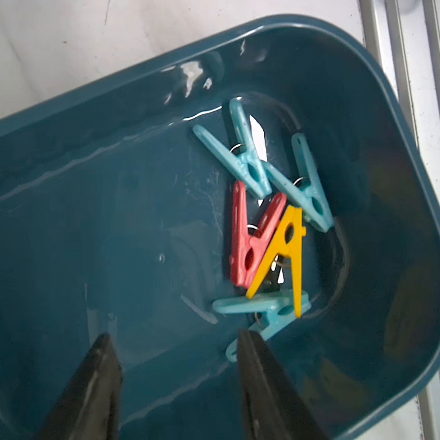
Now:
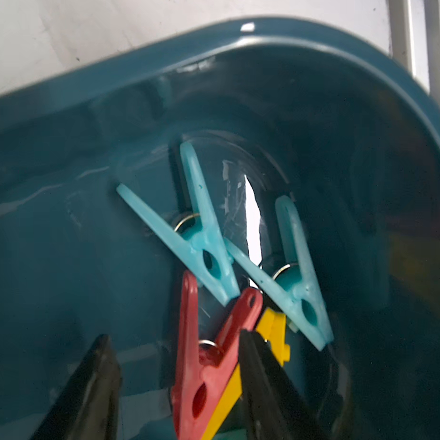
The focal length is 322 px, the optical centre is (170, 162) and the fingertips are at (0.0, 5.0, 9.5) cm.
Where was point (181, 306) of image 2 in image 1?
[234, 202]
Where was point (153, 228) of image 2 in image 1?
[215, 151]
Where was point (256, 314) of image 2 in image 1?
[282, 206]
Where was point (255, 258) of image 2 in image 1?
[281, 173]
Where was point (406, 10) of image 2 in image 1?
[373, 15]
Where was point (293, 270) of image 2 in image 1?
[306, 180]
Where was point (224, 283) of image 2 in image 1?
[261, 184]
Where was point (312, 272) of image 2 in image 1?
[318, 180]
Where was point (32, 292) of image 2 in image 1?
[143, 193]
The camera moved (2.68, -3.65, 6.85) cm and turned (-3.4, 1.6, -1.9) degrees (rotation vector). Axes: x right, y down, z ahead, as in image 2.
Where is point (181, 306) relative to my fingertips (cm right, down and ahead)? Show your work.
Same point in image 1: (234, 202)
Lens distortion: small
Without the rotation = (234, 202) rotated by (3.4, -1.6, 1.9) degrees = (223, 184)
Shift in y = 184 - 306 = -122 px
Pixels from centre = 184 - 162 = 22 px
Depth = (focal length * move down - pixels from centre * move ahead) / shift = (322 * (-3.65) - 22 * 6.85) / (-122) = (-1175.3 - 150.7) / (-122) = -1326 / (-122) = 10.9 cm
Right of the camera ≈ 0.4 cm
Down from the camera ≈ 4.6 cm
Offset = (right, down, depth) - fingertips = (0.4, 4.6, 10.9) - (0.0, 5.0, 9.5) = (0.4, -0.4, 1.4) cm
Between the fingers? maybe
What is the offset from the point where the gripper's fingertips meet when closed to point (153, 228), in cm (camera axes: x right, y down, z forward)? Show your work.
Same point in image 1: (215, 151)
Lens distortion: small
Without the rotation = (215, 151) rotated by (3.4, -1.6, 1.9) degrees = (207, 133)
Shift in y = 133 - 228 = -95 px
Pixels from centre = 133 - 162 = -29 px
Depth = (focal length * move down - pixels from centre * move ahead) / shift = (322 * (-3.65) - (-29) * 6.85) / (-95) = (-1175.3 - (-198.65)) / (-95) = -976.65 / (-95) = 10.3 cm
Right of the camera = (x - centre x) * depth / focal length = (153 - 170) * 10.3 / 322 = -0.5 cm
Down from the camera = (y - centre y) * depth / focal length = (228 - 162) * 10.3 / 322 = 2.1 cm
Offset = (right, down, depth) - fingertips = (-0.5, 2.1, 10.3) - (0.0, 5.0, 9.5) = (-0.5, -2.9, 0.8) cm
Between the fingers? no
